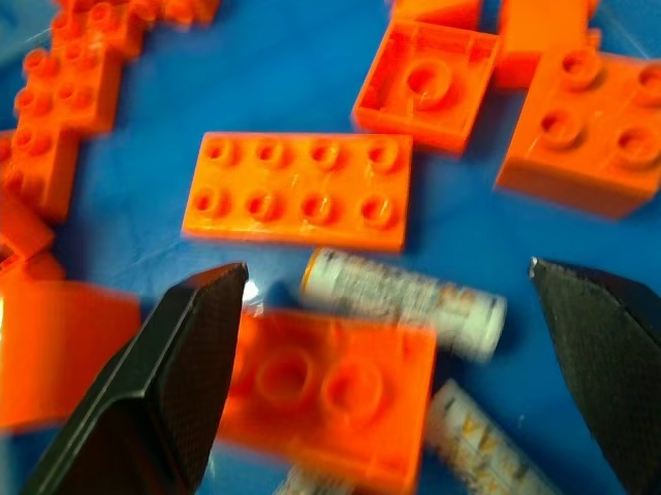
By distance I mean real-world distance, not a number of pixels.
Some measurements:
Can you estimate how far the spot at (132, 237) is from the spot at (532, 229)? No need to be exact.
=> 12 cm
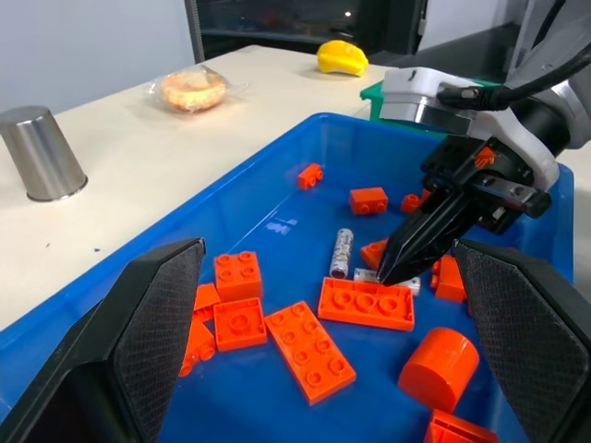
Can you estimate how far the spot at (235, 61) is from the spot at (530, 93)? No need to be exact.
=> 70 cm
